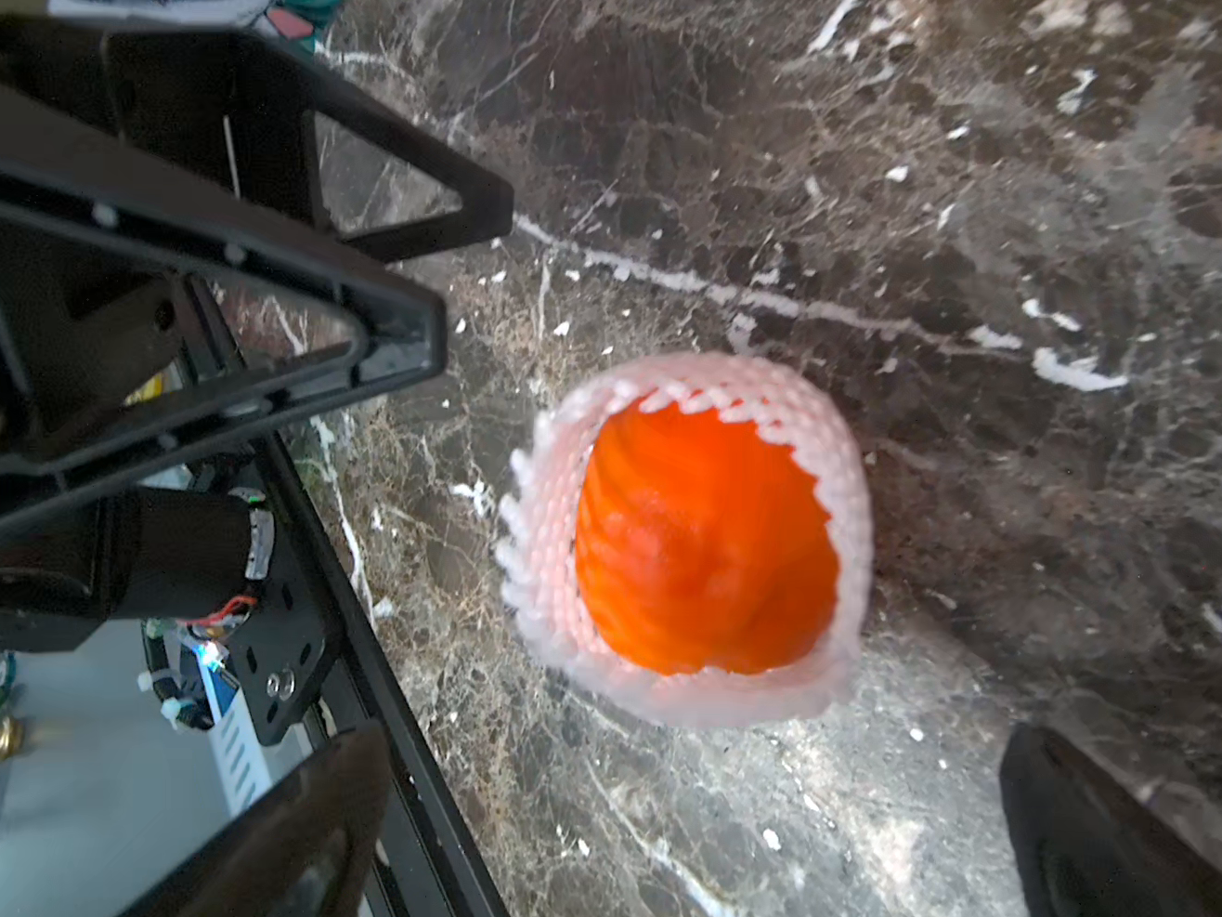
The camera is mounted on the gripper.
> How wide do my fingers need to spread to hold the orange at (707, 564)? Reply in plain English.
About 6.0cm.
